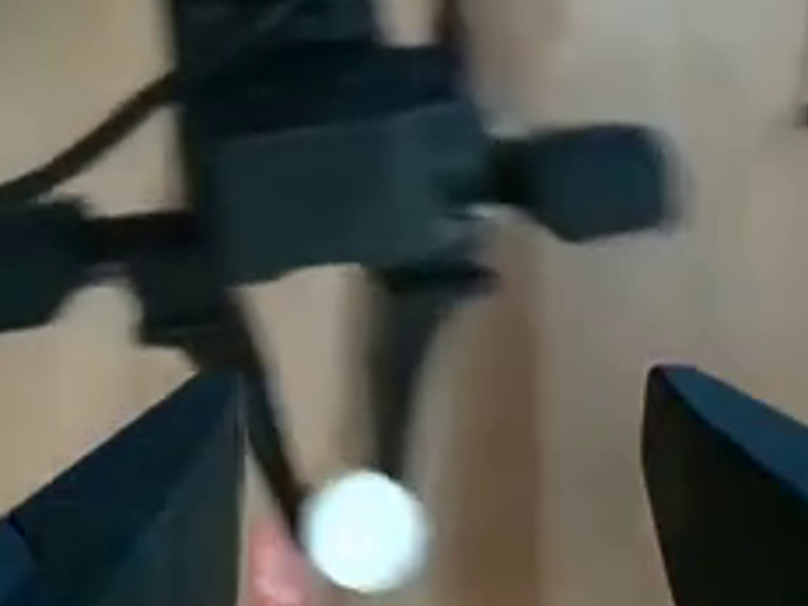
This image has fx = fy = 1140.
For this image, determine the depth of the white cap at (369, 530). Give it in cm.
Close to 24.5 centimetres.
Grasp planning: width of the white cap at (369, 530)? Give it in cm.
Maybe 2.8 centimetres.
